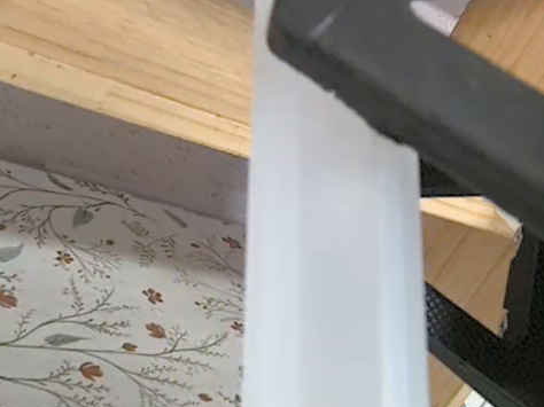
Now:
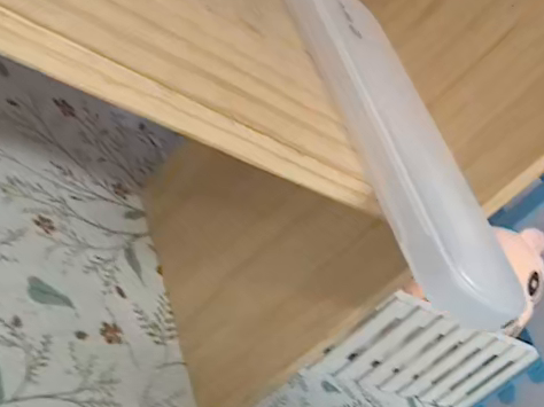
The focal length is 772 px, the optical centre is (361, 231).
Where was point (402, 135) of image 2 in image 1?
hidden
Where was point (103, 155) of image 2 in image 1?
hidden
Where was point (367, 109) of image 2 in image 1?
hidden
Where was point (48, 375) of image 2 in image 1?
out of view
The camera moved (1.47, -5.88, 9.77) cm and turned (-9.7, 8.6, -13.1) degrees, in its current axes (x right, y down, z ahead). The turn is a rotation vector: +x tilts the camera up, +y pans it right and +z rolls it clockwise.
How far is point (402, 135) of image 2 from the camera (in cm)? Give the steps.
Same point in image 1: hidden, so can't triangulate
Estimated depth: about 37.7 cm
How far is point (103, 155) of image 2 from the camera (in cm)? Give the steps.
Same point in image 1: hidden, so can't triangulate
Estimated depth: about 57.0 cm
